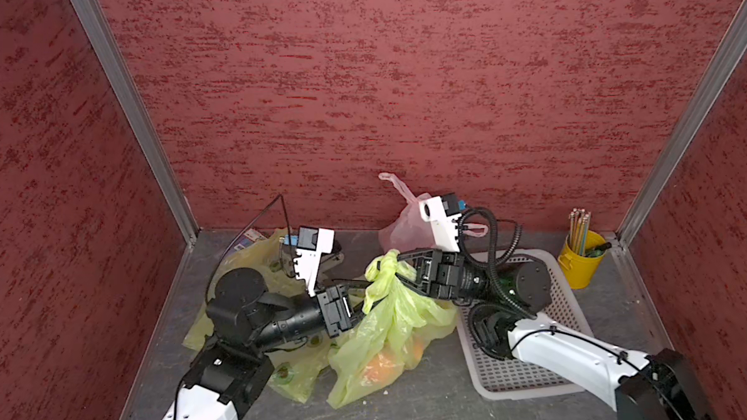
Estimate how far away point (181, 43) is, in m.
0.878
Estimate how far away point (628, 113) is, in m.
0.994
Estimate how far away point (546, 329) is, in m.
0.613
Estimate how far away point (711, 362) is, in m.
0.951
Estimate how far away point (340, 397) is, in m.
0.747
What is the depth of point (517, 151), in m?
1.063
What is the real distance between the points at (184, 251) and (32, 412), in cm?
60.1
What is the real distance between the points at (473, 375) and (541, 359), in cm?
26.0
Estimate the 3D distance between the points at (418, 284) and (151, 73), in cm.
74.9
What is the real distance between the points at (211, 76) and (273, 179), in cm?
27.4
